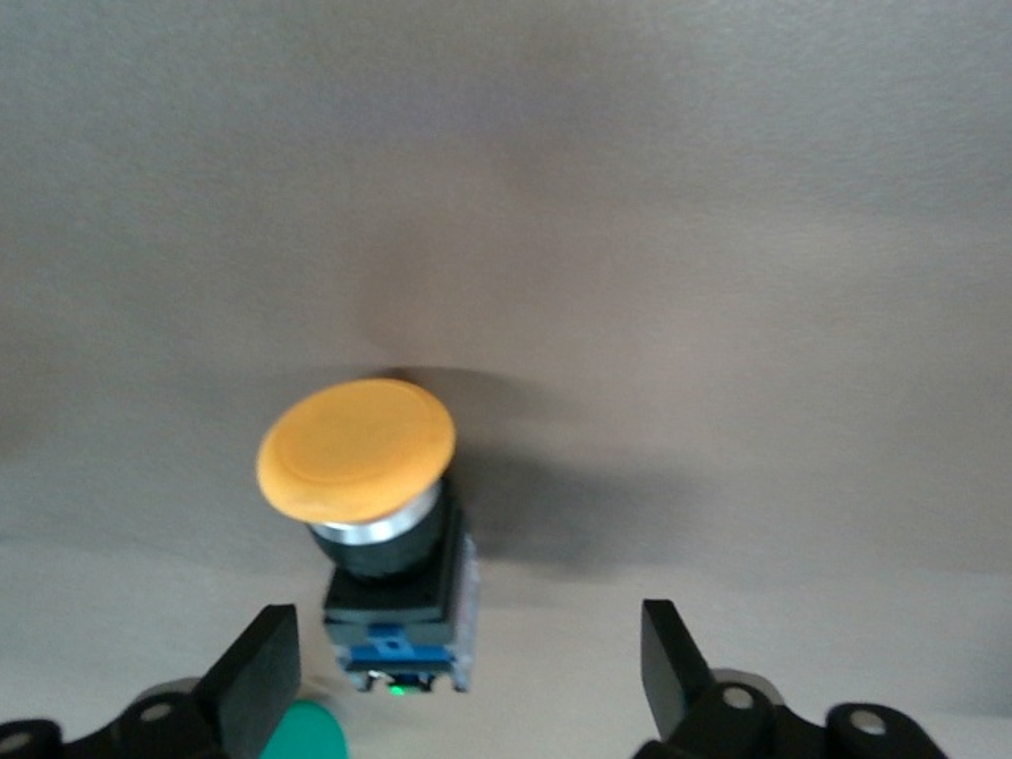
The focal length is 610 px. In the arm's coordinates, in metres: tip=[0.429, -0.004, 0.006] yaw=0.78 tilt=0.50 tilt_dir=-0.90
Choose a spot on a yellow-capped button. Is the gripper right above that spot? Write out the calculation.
Yellow-capped button: pixel (356, 446)
Going straight down, the gripper lands at: (472, 618)
Gap right in the image: about -0.017 m
Gap up in the image: about 0.068 m
Image right, in the arm's axes = (cos(yaw), sin(yaw)) = (cos(0.78), sin(0.78)) = (0.711, 0.703)
Image up, in the arm's axes = (-sin(yaw), cos(yaw)) = (-0.703, 0.711)
Move = gap right * image right + gap up * image up = -0.017 * (0.711, 0.703) + 0.068 * (-0.703, 0.711) = (-0.060, 0.036) m
New position = tip + move = (0.429, -0.004) + (-0.060, 0.036) = (0.369, 0.032) m
Length of the move = sqrt((-0.060)^2 + 0.036^2) = 0.070 m
Lined up (within 0.02 m)? 0.070 >= 0.02, so no
